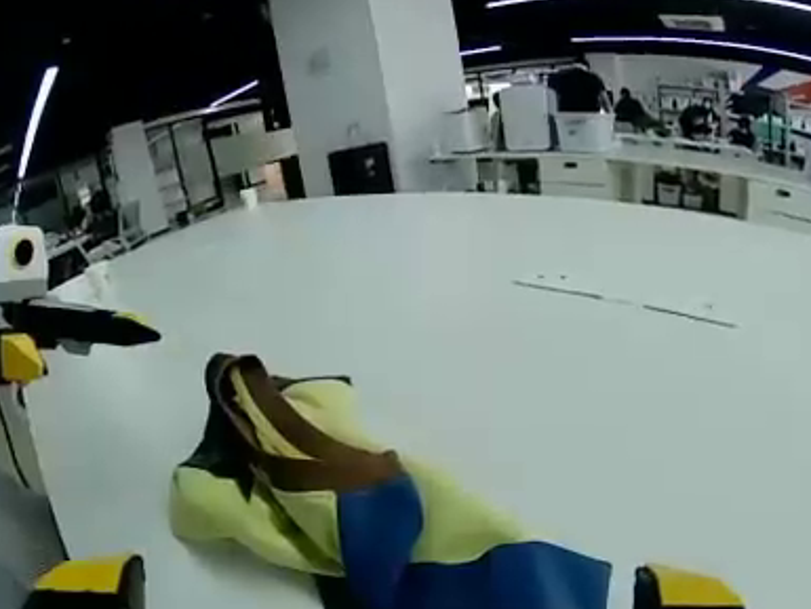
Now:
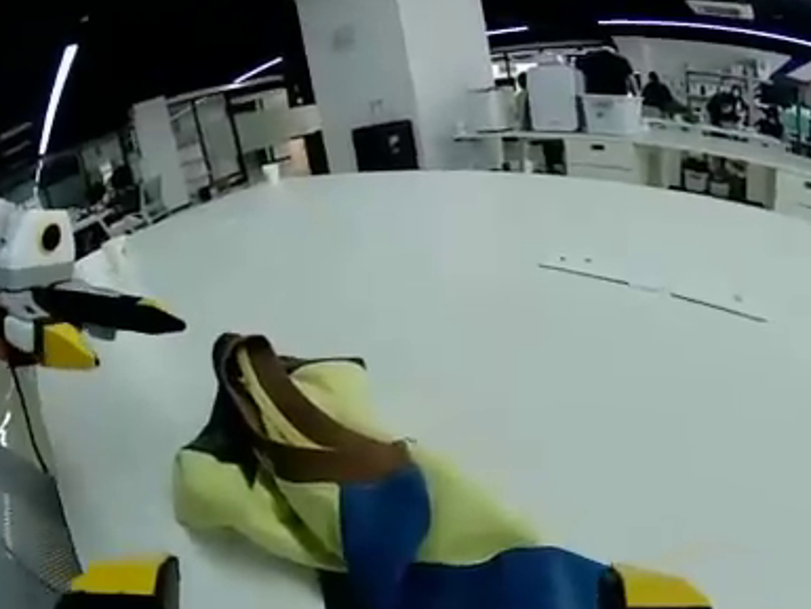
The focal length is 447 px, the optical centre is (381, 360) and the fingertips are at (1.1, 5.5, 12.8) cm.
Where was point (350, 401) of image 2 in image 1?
[340, 416]
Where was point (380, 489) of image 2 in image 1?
[373, 496]
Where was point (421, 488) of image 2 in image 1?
[413, 494]
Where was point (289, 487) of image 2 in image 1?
[287, 497]
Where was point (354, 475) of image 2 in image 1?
[348, 483]
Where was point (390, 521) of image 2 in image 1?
[385, 525]
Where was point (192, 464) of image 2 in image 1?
[189, 480]
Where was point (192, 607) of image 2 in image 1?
[166, 608]
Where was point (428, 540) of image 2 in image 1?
[422, 541]
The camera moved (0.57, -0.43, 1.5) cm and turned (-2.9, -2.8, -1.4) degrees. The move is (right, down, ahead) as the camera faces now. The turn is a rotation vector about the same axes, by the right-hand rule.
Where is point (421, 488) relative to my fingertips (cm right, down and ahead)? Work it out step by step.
Same point in image 1: (413, 494)
Lens distortion: small
Without the rotation = (413, 494) rotated by (2.9, 2.8, 1.4) degrees = (431, 471)
Disparity in y = 471 - 488 = -17 px
Pixels from centre = 471 - 360 = 111 px
Depth = (focal length * move down - pixels from centre * move ahead) / disparity = (447 * (-0.43) - 111 * 1.5) / (-17) = (-192.21 - 166.5) / (-17) = -358.71 / (-17) = 21.1 cm
Right of the camera ~ 2.0 cm
Down from the camera ~ 6.3 cm
Offset = (right, down, depth) - fingertips = (2.0, 6.3, 21.1) - (1.1, 5.5, 12.8) = (0.9, 0.8, 8.3) cm
Between the fingers? no
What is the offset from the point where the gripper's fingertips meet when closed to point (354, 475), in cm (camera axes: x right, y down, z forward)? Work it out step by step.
Same point in image 1: (348, 483)
Lens distortion: too large to triangulate
Depth ~ 20.7 cm
Right of the camera ~ -1.3 cm
Down from the camera ~ 5.5 cm
Offset = (right, down, depth) - fingertips = (-1.3, 5.5, 20.7) - (1.1, 5.5, 12.8) = (-2.4, 0.0, 7.9) cm
Between the fingers? no
